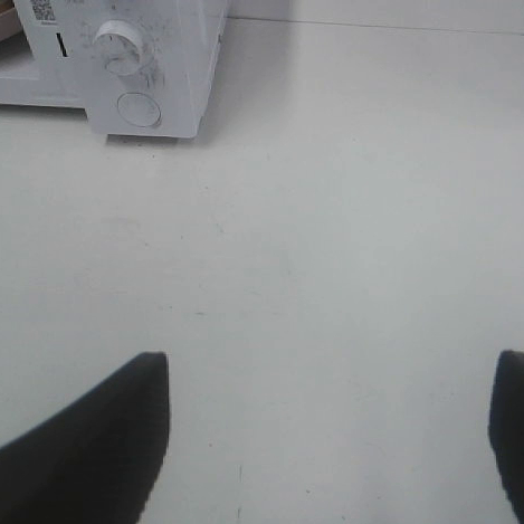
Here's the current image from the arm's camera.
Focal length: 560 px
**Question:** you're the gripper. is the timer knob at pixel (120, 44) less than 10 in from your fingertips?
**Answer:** No

